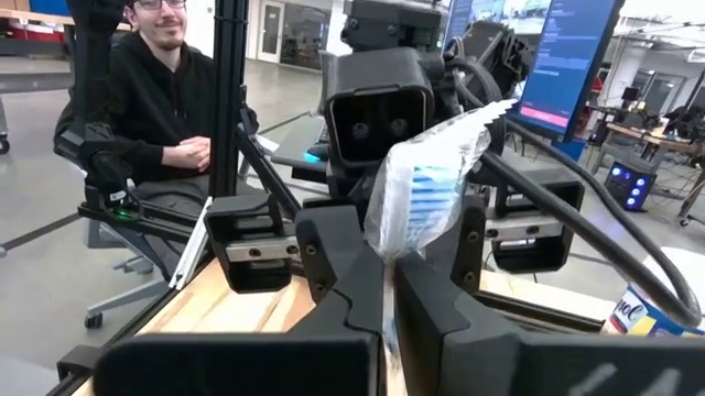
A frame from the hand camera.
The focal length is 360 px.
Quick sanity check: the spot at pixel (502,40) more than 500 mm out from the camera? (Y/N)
N
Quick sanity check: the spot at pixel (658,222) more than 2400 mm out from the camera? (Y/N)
Y
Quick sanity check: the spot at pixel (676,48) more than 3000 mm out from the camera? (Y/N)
Y
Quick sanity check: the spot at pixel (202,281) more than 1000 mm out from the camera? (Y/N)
N
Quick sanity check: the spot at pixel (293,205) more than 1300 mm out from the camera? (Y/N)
N
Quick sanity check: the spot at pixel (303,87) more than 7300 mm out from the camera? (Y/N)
N
